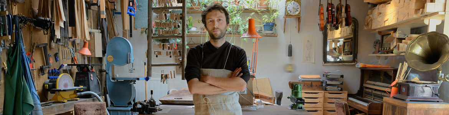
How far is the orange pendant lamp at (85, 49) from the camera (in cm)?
519.5
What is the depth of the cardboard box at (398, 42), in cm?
464.5
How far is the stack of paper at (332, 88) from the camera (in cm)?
567.2
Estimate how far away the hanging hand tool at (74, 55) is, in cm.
555.1
